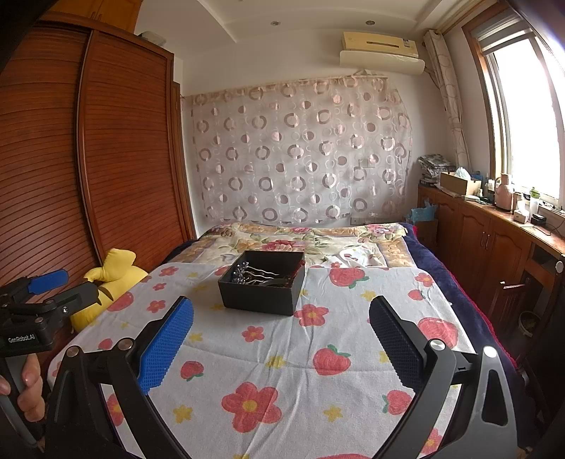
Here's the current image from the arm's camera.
which is deeper the spot at pixel 185,75 or the bed at 434,260
Tell me briefly.
Answer:
The spot at pixel 185,75 is farther.
what is distance of the spot at pixel 284,113 to the camera
(Unit: meters) Tell me briefly.
Answer:
Close to 1.85 m.
The spot at pixel 354,254 vs the spot at pixel 131,353, which is nearer the lens? Tell me briefly.
Answer:
The closer one is the spot at pixel 131,353.
Which one is less deep in the scene, the spot at pixel 456,250 or the spot at pixel 254,217? Tell me briefly.
Answer:
It's the spot at pixel 456,250.
